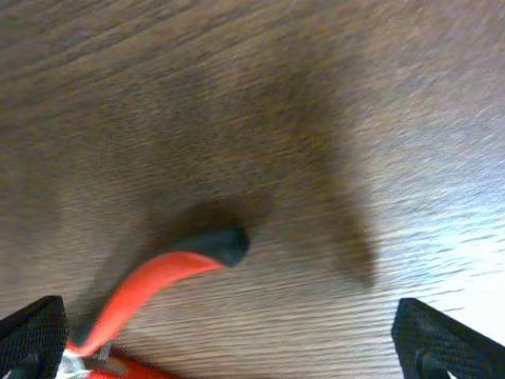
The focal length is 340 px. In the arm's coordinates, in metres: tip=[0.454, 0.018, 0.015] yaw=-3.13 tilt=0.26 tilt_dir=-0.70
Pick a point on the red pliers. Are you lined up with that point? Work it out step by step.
Red pliers: pixel (209, 252)
Going straight down, the gripper lands at: (240, 273)
Error right in the image ≈ -0.009 m
Error up in the image ≈ 0.009 m
Image right, in the arm's axes = (cos(yaw), sin(yaw)) = (cos(-3.13), sin(-3.13)) = (-1.000, -0.012)
Image up, in the arm's axes = (-sin(yaw), cos(yaw)) = (0.012, -1.000)
Move = error right × image right + error up × image up = -0.009 × (-1.000, -0.012) + 0.009 × (0.012, -1.000) = (0.009, -0.009) m
New position = tip + move = (0.454, 0.018) + (0.009, -0.009) = (0.463, 0.009) m
Distance to move = √(0.009² + (-0.009)²) = 0.013 m
Lined up (within 0.02 m)? 0.013 < 0.02, so yes
